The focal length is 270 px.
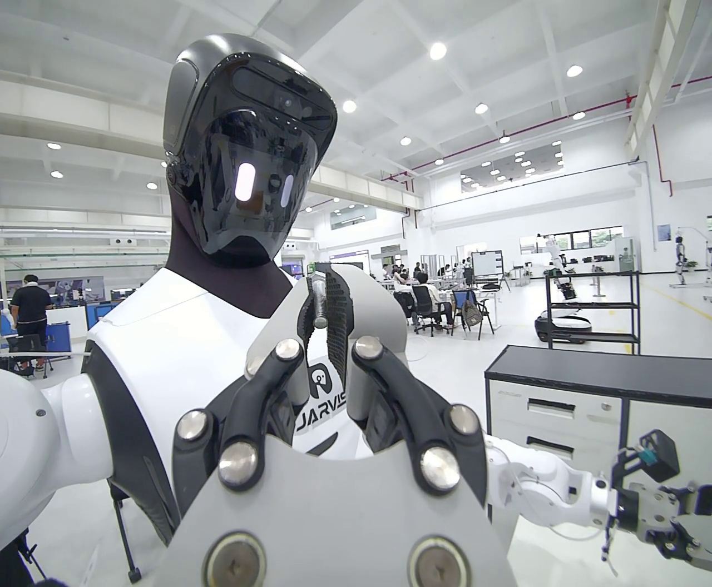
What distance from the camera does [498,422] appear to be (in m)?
0.847

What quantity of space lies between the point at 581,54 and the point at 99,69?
6.727 metres

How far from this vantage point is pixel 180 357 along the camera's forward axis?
23.3 cm

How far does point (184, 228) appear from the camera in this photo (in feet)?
0.986

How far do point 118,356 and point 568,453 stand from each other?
43.06 inches

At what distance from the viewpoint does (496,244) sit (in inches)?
249.52

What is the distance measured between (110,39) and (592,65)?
22.266ft

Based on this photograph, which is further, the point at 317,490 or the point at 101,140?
the point at 101,140

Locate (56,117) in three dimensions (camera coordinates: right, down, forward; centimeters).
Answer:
(-329.9, -196.6, 289.7)

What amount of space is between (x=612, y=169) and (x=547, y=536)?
23.800 feet

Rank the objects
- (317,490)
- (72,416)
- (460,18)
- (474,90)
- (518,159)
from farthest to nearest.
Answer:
1. (518,159)
2. (474,90)
3. (460,18)
4. (72,416)
5. (317,490)

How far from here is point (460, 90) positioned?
4.325m

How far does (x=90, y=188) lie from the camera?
4.901 m

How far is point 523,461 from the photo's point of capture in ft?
1.368

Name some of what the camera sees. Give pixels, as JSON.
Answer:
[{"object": "small metal bolt", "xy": [318, 305]}]

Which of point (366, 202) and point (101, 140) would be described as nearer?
point (101, 140)

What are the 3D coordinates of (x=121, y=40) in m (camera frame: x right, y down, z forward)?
(-2.462, -2.783, 2.797)

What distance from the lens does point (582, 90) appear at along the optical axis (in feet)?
13.930
